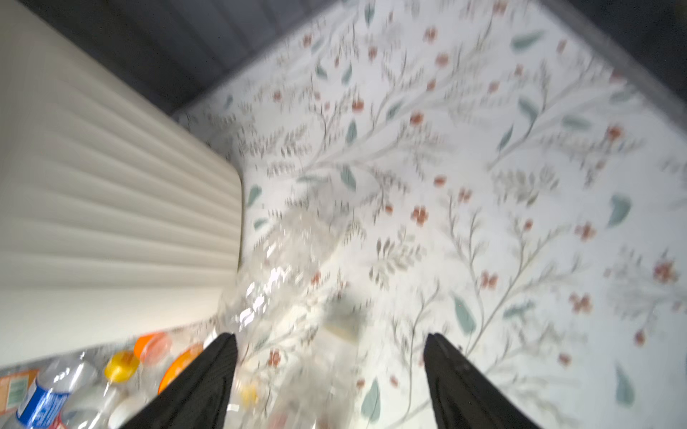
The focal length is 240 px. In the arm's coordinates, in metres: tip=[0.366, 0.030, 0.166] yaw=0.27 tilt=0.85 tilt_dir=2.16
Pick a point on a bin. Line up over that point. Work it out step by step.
Bin: pixel (111, 204)
Where the gripper would land: (382, 316)
Gap right in the picture ~ -0.156 m
Gap up in the picture ~ 0.073 m
Picture right, in the arm's axes = (cos(yaw), sin(yaw)) = (cos(0.27), sin(0.27)) = (0.964, 0.267)
Picture up, in the arm's axes = (-sin(yaw), cos(yaw)) = (-0.267, 0.964)
Move = gap right * picture right + gap up * picture up = -0.156 * (0.964, 0.267) + 0.073 * (-0.267, 0.964) = (-0.170, 0.029) m
Goal = tip + move = (0.366, 0.030) + (-0.170, 0.029) = (0.196, 0.059) m
Length of the move = sqrt((-0.170)**2 + 0.029**2) = 0.172 m
Already lined up (within 0.02 m)? 0.172 >= 0.02, so no
